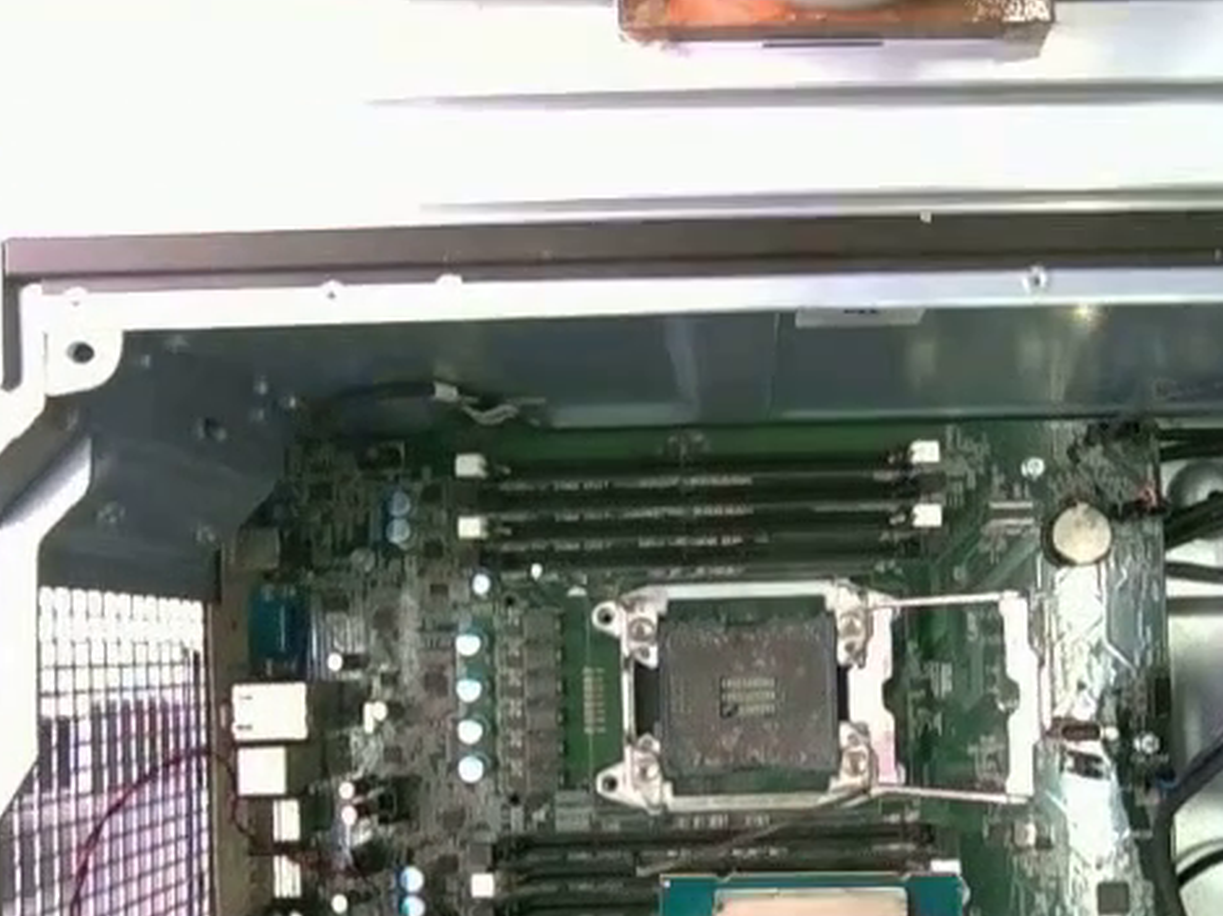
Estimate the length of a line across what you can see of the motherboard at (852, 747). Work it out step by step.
True size ≈ 28.4 cm
Opposite edges: (317, 786), (1160, 726)
Apparent size = √((1160 - 317)² + (786 - 726)²) = 845 px
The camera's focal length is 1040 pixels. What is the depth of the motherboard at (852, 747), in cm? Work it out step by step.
Depth = focal length · true size / apparent size = 1040 · 28.4 / 845 = 35.0 cm
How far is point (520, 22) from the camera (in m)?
0.374
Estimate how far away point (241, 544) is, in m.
0.322
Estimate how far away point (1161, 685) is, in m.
0.348
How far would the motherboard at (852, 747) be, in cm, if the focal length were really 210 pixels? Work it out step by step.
Depth = focal length · true size / apparent size = 210 · 28.4 / 845 = 7.1 cm
